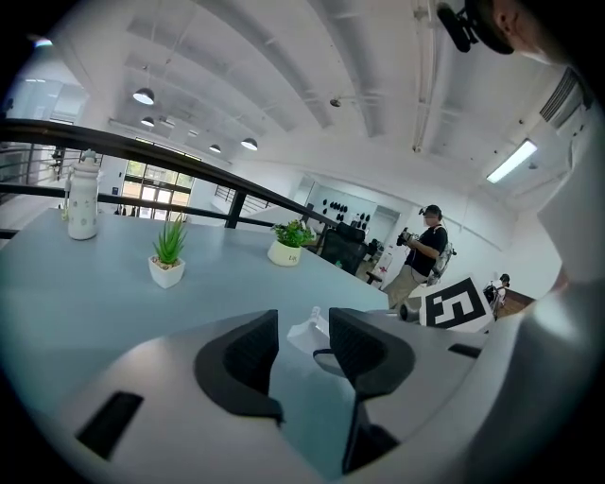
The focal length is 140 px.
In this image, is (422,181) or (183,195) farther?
(183,195)

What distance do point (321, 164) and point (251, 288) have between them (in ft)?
13.720

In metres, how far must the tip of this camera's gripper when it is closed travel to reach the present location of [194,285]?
0.265

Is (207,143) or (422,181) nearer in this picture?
(422,181)

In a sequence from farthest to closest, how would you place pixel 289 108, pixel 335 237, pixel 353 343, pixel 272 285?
pixel 289 108
pixel 335 237
pixel 272 285
pixel 353 343

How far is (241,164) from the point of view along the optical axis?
5397 mm

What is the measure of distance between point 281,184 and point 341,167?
1.999 m

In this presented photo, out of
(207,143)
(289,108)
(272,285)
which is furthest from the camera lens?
(207,143)

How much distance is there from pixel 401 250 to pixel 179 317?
4.161m

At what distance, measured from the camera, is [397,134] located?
254.5 cm

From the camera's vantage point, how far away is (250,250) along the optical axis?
547mm

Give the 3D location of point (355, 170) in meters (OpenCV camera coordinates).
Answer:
(1.346, -1.776, 3.317)

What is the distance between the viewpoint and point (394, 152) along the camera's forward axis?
2824 millimetres

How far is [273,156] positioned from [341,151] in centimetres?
241.3

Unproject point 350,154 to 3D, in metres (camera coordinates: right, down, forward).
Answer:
(1.253, -2.280, 3.372)

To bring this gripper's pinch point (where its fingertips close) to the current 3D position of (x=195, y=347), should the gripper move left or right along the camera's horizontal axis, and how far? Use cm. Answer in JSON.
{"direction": "left", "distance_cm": 5.9}

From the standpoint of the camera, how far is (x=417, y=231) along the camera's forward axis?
282.2 centimetres

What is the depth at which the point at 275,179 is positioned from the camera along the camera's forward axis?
178.96 inches

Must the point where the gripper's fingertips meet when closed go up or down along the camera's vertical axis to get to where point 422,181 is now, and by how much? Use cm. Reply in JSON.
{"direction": "up", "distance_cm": 138.8}

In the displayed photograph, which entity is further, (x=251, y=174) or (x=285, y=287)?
(x=251, y=174)

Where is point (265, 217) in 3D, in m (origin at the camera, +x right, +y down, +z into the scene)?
(-0.788, -0.464, 2.899)

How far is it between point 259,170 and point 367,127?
3.835 meters

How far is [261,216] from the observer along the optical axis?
2.819 metres

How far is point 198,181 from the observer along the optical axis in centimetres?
463.8

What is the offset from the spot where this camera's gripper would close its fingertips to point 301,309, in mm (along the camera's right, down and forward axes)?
(-13, 113, 213)

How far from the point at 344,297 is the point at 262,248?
397mm

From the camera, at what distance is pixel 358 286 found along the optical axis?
2.066ft
